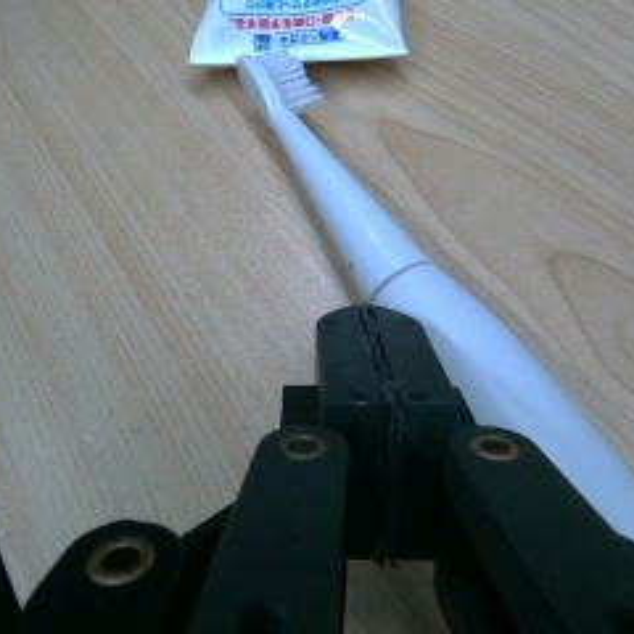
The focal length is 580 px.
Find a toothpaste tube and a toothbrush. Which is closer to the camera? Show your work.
Toothpaste tube: pixel (323, 30), depth ~ 15.5 cm
Toothbrush: pixel (516, 400), depth ~ 8.5 cm
Compare the depths: 8.5 < 15.5
Closer: toothbrush
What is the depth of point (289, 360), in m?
0.12
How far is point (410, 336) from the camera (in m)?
0.09
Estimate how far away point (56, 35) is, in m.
0.19
